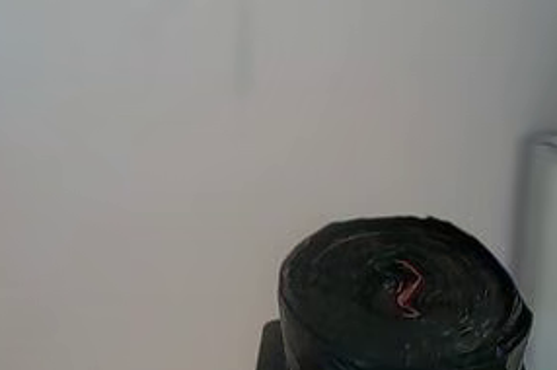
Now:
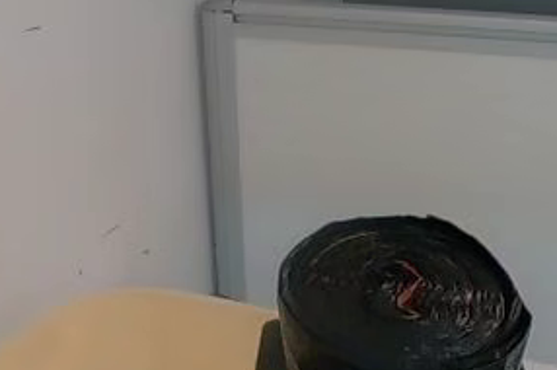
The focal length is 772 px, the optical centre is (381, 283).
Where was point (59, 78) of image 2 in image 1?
[424, 196]
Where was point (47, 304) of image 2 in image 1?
hidden
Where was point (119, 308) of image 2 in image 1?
out of view
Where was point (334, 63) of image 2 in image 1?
out of view
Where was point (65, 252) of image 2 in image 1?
hidden
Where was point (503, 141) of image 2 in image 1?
out of view
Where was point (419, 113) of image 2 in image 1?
out of view
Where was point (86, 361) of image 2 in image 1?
out of view
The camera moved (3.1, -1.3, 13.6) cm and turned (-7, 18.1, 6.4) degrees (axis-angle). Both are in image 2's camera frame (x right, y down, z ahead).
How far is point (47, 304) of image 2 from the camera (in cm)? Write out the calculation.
In image 1: hidden, so can't triangulate
Estimated depth ≈ 57.0 cm
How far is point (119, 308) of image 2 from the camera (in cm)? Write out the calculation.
In image 1: out of view, so can't triangulate
Estimated depth ≈ 49.6 cm
